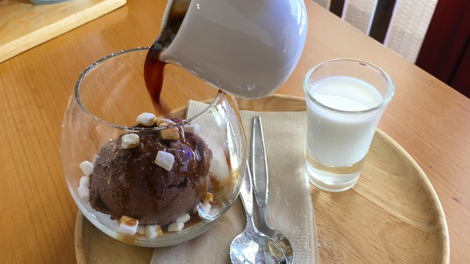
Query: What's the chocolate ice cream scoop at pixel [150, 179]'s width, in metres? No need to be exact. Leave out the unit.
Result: 0.06
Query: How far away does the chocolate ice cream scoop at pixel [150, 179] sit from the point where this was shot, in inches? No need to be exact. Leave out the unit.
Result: 11
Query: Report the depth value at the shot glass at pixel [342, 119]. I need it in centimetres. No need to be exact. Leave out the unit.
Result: 30
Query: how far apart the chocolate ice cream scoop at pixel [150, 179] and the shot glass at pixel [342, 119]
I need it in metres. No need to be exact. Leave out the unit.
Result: 0.10
